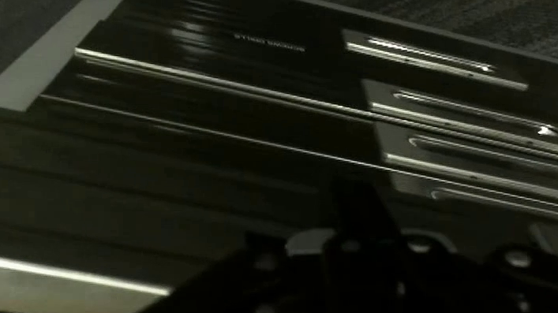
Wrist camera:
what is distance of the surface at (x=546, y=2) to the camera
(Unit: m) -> Depth: 0.888 metres.
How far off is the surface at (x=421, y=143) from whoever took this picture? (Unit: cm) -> 39.1 centimetres.
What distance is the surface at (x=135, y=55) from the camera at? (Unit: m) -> I'd say 0.413 metres.
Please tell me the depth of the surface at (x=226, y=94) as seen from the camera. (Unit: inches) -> It's about 15.3 inches away.
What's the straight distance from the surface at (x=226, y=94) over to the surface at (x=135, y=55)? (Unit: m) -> Best guess: 0.077 metres.
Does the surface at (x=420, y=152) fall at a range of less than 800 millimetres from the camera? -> Yes.
